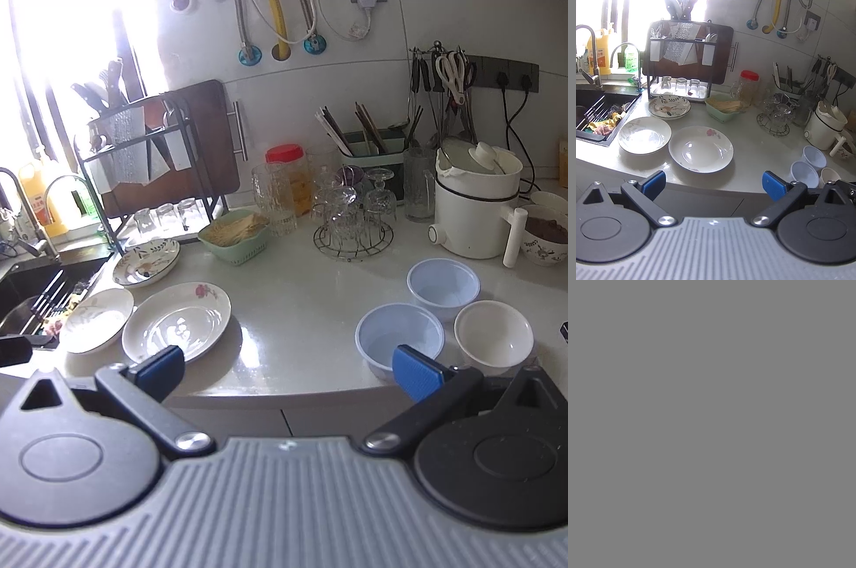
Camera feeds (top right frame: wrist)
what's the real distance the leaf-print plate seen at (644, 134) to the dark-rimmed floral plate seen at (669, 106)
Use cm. 20.0
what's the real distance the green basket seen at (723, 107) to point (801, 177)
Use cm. 41.4
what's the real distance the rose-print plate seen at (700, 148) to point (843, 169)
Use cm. 67.8
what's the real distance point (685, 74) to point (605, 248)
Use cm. 78.8
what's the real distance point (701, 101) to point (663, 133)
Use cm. 28.1
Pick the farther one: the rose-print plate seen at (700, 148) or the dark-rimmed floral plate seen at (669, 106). dark-rimmed floral plate
